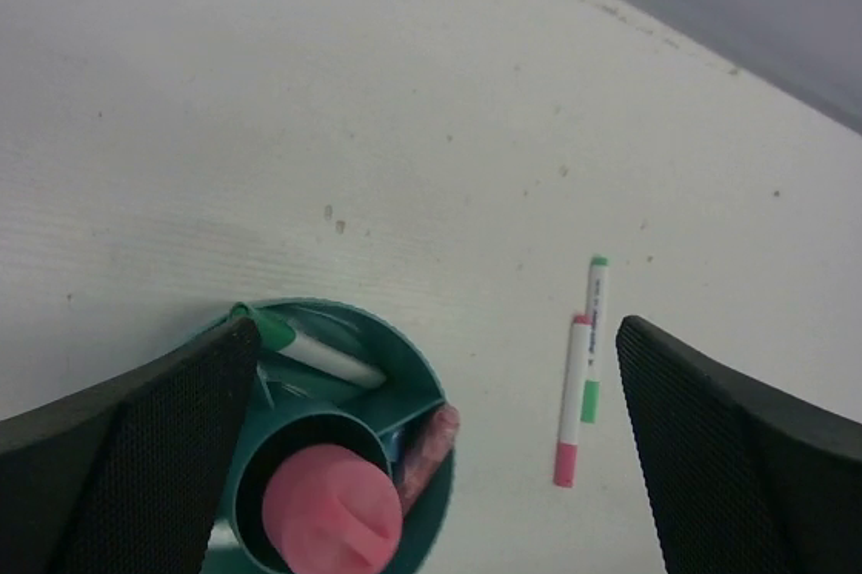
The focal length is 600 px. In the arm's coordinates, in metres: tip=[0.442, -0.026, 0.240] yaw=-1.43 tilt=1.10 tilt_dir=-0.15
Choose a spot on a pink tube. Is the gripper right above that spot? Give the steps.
Pink tube: pixel (331, 514)
Spot straight below the gripper: (284, 360)
Error right in the picture ~ -0.004 m
Error up in the picture ~ -0.049 m
Picture right, in the arm's axes = (cos(yaw), sin(yaw)) = (cos(-1.43), sin(-1.43)) = (0.140, -0.990)
Picture up, in the arm's axes = (-sin(yaw), cos(yaw)) = (0.990, 0.140)
Move = error right * picture right + error up * picture up = -0.004 * (0.140, -0.990) + (-0.049) * (0.990, 0.140) = (-0.049, -0.003) m
Goal = tip + move = (0.442, -0.026) + (-0.049, -0.003) = (0.393, -0.029) m
Distance to move = sqrt((-0.049)**2 + (-0.003)**2) = 0.049 m
Lined up (within 0.02 m)? 0.049 >= 0.02, so no
